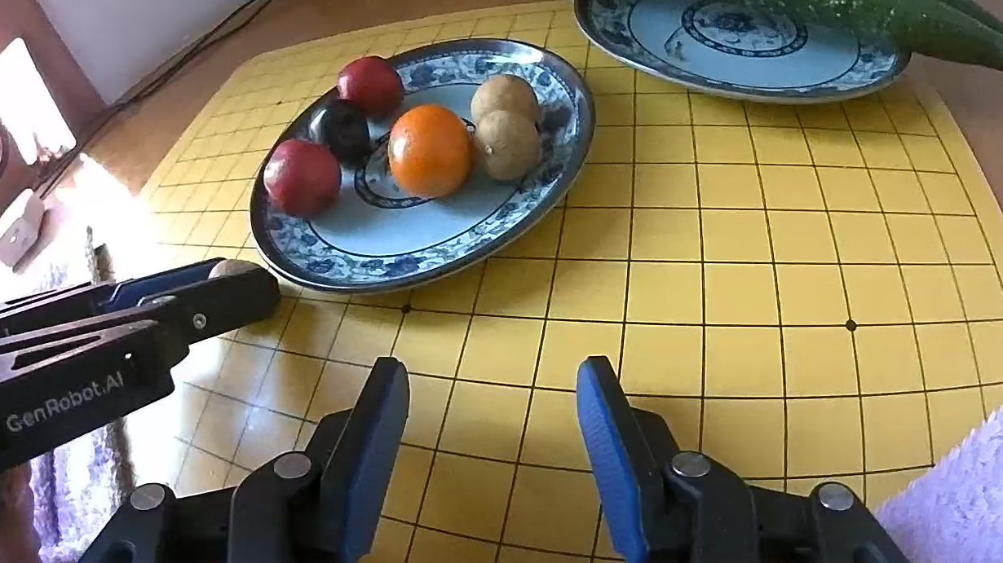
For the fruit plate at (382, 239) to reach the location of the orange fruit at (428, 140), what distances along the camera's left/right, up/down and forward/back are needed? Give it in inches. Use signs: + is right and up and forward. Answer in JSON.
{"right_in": 0.7, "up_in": 1.3, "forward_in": -0.5}
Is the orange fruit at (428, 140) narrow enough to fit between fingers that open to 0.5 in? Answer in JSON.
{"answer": false}
